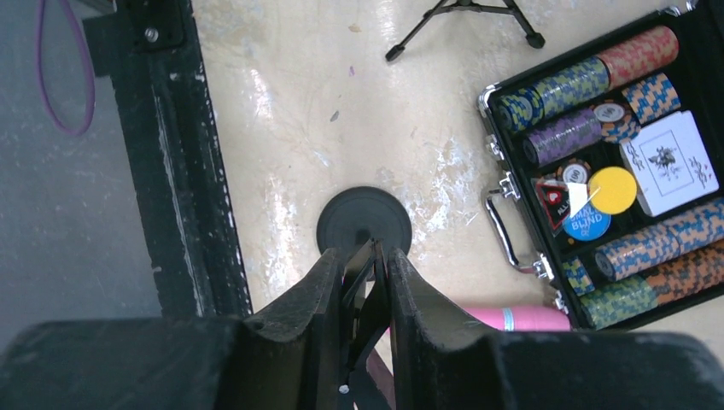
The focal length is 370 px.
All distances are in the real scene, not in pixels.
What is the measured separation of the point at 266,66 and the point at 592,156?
14.60 inches

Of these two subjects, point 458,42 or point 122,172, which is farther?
point 122,172

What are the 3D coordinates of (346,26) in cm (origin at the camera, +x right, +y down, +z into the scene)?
(-2.5, -20.5, 41.1)

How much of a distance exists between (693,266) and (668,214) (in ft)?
0.187

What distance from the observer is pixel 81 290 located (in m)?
0.461

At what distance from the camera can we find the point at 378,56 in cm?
41.2

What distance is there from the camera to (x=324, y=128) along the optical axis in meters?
0.425

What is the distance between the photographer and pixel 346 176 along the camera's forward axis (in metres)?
0.430

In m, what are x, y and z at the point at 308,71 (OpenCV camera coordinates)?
(-0.068, -0.157, 0.419)

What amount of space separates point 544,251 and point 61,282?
1.902ft

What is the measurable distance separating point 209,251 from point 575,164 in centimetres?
43.1

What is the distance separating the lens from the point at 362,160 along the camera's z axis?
42.7 cm

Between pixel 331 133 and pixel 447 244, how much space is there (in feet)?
0.609

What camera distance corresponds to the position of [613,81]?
36.0 centimetres

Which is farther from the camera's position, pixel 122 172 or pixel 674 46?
pixel 122 172

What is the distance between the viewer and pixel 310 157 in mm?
430

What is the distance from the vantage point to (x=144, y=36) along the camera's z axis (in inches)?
16.38

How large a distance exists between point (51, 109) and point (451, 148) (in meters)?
0.473

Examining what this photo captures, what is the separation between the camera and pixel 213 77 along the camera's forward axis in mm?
427

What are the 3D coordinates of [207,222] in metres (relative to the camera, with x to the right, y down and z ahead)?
(-0.193, 0.015, 0.443)

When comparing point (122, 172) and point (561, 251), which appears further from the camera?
point (122, 172)
